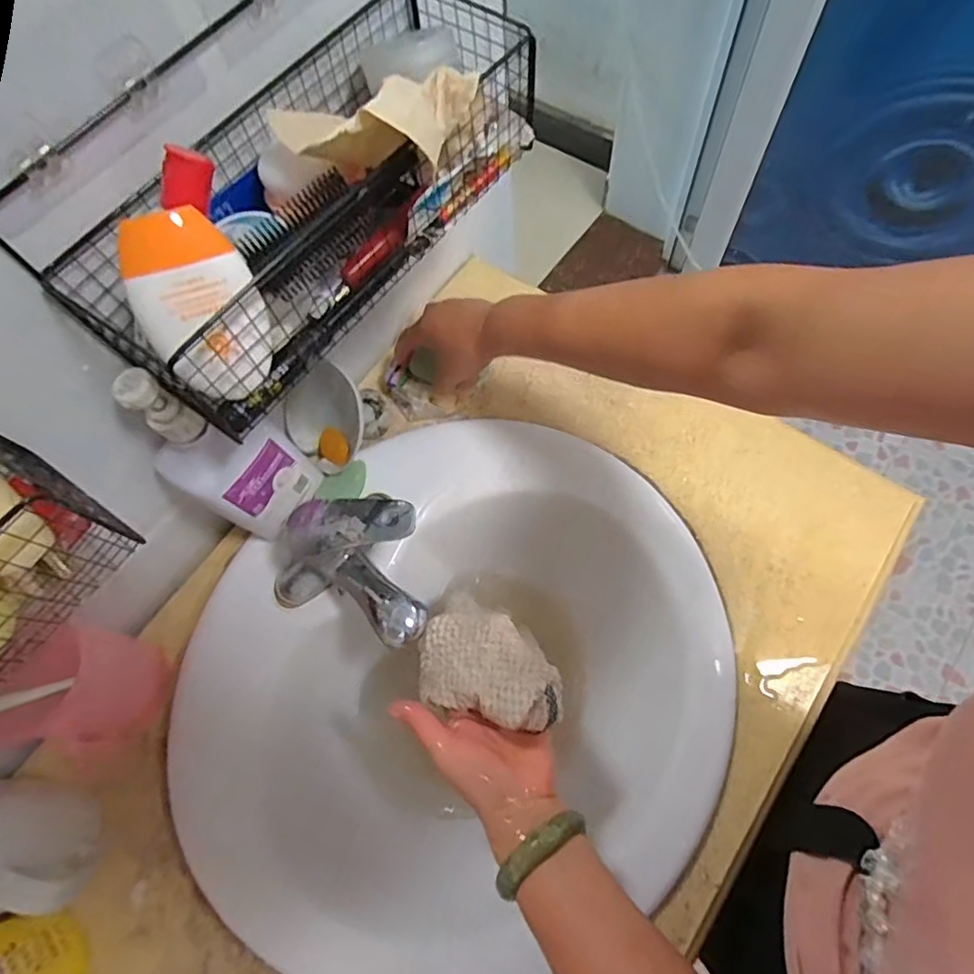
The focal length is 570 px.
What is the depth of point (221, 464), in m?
0.402
